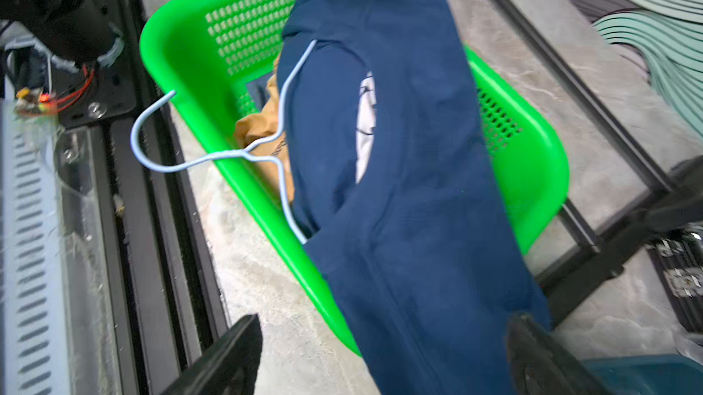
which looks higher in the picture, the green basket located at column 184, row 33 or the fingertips The green basket located at column 184, row 33 is higher in the picture.
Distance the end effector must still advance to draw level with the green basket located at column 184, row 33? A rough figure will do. Roughly 24 centimeters.
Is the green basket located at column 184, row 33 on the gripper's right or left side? I'd say left.
